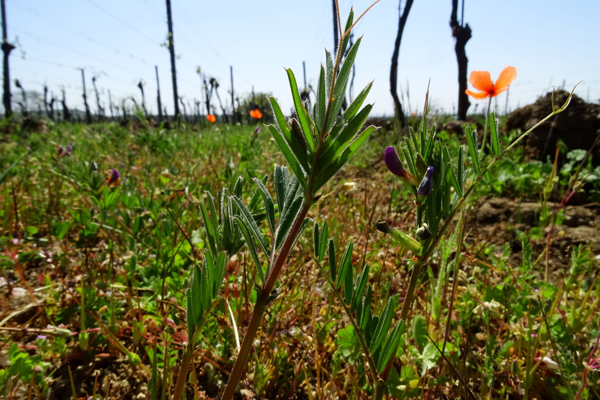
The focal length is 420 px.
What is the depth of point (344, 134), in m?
0.295
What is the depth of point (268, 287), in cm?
30.8
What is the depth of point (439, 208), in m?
0.371
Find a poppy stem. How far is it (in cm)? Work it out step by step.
Location: (485, 128)
Opposite edges: (480, 158), (491, 96)
Apparent size = √((491 - 480)² + (158 - 96)²) = 63 px
Physical size ≈ 6.5 cm
Distance = focal length · physical size / apparent size = 420 · 6.5 / 63 = 43.3 cm
